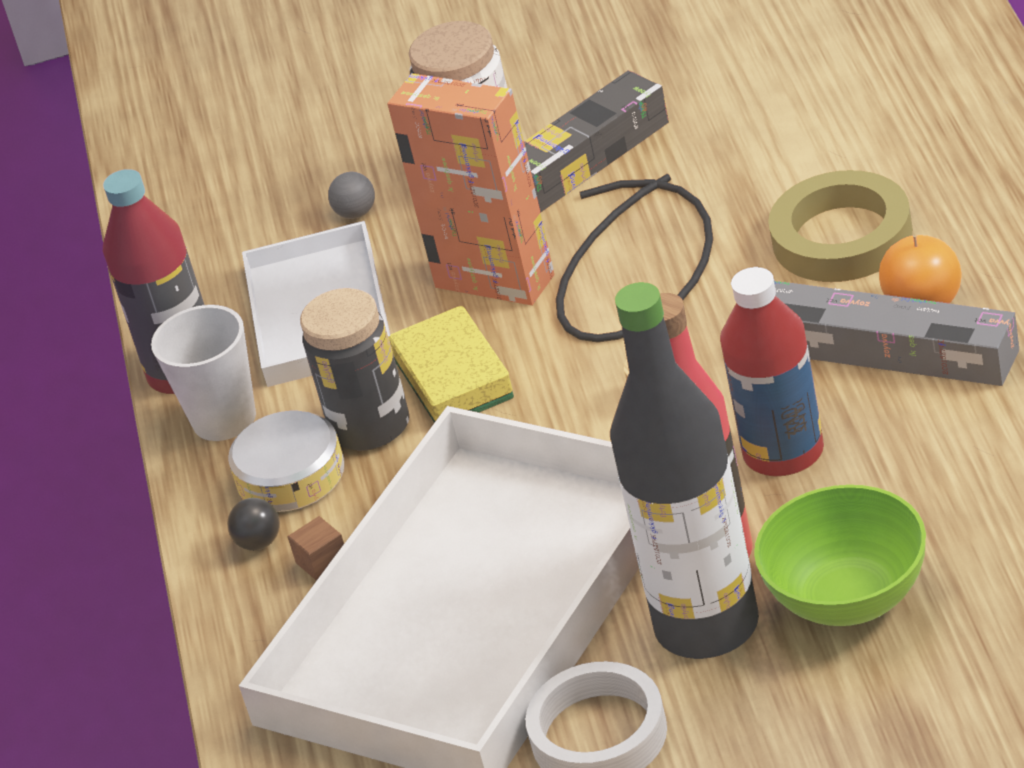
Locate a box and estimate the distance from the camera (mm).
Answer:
(904, 333), 2525 mm

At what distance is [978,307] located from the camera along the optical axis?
2532 millimetres

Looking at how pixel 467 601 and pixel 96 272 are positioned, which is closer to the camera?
pixel 467 601

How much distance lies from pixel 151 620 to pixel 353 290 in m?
1.18

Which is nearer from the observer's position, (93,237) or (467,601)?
(467,601)

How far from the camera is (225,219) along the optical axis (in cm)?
286.5

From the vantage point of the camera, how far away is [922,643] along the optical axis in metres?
2.33

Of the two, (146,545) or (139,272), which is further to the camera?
(146,545)

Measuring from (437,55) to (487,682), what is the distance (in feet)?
2.00

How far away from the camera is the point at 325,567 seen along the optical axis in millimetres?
2494

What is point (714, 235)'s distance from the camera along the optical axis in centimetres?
272.2

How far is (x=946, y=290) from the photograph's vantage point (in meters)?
2.57

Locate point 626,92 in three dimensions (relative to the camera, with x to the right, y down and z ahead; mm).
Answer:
(96, -245, 2826)

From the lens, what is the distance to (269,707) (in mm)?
2369

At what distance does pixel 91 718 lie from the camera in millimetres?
3559

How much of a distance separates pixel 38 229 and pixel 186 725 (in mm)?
950

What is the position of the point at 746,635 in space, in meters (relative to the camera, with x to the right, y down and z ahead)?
(0.165, 0.177, 2.364)

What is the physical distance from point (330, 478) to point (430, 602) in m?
0.16
